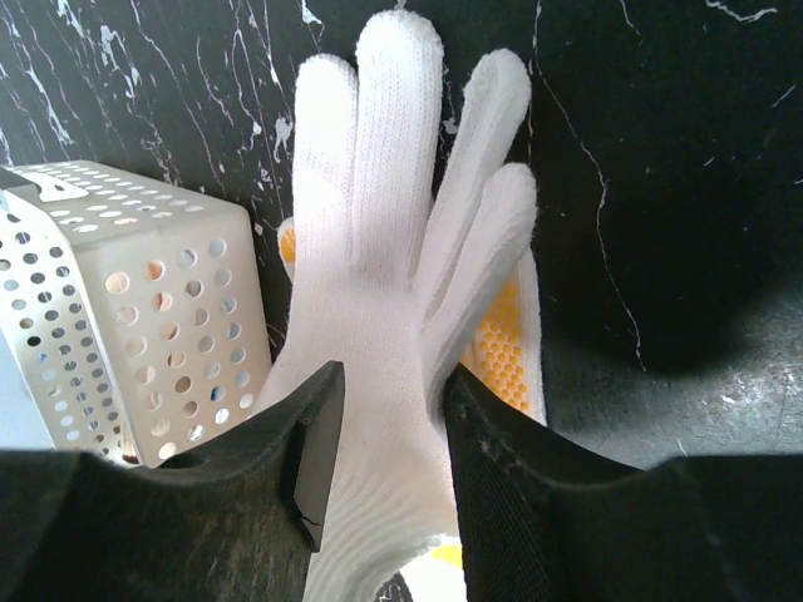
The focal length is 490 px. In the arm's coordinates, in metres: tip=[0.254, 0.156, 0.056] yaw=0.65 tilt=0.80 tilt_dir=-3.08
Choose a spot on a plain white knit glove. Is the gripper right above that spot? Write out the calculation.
Plain white knit glove: pixel (397, 281)
Spot straight below the gripper: (472, 321)
Offset right in the image ≈ -0.023 m
Offset up in the image ≈ 0.014 m
Image right, in the arm's axes = (cos(yaw), sin(yaw)) = (cos(0.65), sin(0.65)) = (0.796, 0.605)
Image up, in the arm's axes = (-sin(yaw), cos(yaw)) = (-0.605, 0.796)
Move = offset right * image right + offset up * image up = -0.023 * (0.796, 0.605) + 0.014 * (-0.605, 0.796) = (-0.027, -0.003) m
New position = tip + move = (0.254, 0.156) + (-0.027, -0.003) = (0.227, 0.153) m
Length of the move = sqrt((-0.027)^2 + (-0.003)^2) = 0.027 m
Lined up (within 0.02 m)? 0.027 >= 0.02, so no
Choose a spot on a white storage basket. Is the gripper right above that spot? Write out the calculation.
White storage basket: pixel (132, 319)
Spot straight below the gripper: (472, 321)
Offset right in the image ≈ -0.116 m
Offset up in the image ≈ -0.011 m
Image right, in the arm's axes = (cos(yaw), sin(yaw)) = (cos(0.65), sin(0.65)) = (0.796, 0.605)
Image up, in the arm's axes = (-sin(yaw), cos(yaw)) = (-0.605, 0.796)
Move = offset right * image right + offset up * image up = -0.116 * (0.796, 0.605) + (-0.011) * (-0.605, 0.796) = (-0.086, -0.079) m
New position = tip + move = (0.254, 0.156) + (-0.086, -0.079) = (0.168, 0.077) m
Length of the move = sqrt((-0.086)^2 + (-0.079)^2) = 0.117 m
Lined up (within 0.02 m)? 0.117 >= 0.02, so no
